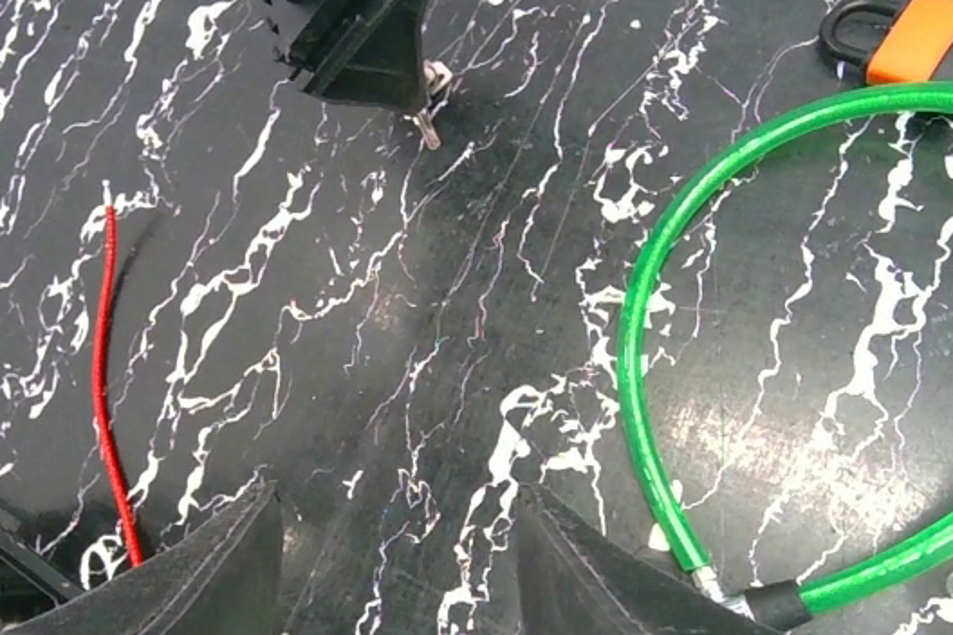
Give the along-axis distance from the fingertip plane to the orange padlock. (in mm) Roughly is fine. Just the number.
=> 245
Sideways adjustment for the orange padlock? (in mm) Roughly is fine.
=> right 236
